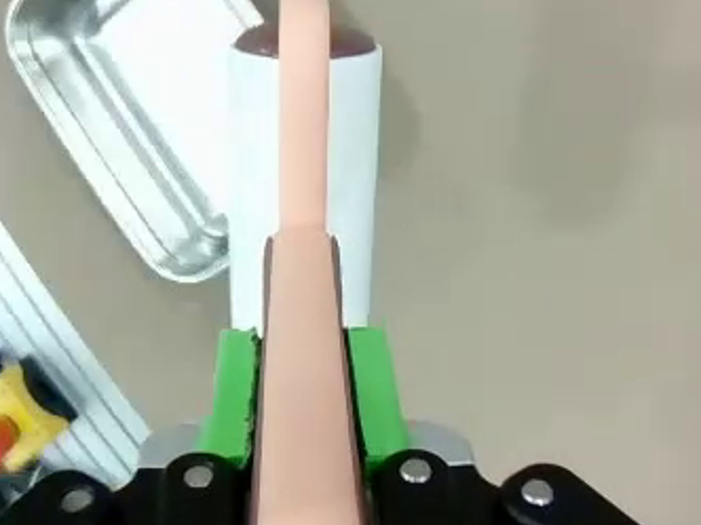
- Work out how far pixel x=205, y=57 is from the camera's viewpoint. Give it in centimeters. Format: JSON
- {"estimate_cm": 41.3}
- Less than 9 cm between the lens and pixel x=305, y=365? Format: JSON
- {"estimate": false}
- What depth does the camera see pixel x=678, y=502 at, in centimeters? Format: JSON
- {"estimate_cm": 43.6}
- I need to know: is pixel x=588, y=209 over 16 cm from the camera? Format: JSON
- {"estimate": true}
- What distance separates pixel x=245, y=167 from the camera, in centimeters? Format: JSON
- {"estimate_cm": 20.9}
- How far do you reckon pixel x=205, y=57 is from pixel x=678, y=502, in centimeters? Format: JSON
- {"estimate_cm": 39.2}
